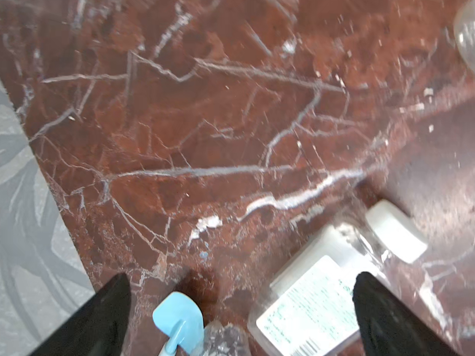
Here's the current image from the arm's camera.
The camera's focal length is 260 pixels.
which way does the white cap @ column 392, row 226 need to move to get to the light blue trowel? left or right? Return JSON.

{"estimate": "left"}

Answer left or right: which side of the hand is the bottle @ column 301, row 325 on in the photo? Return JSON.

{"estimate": "right"}

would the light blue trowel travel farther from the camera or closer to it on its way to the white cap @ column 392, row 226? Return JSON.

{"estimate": "closer"}

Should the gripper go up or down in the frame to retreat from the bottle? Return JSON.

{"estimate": "up"}

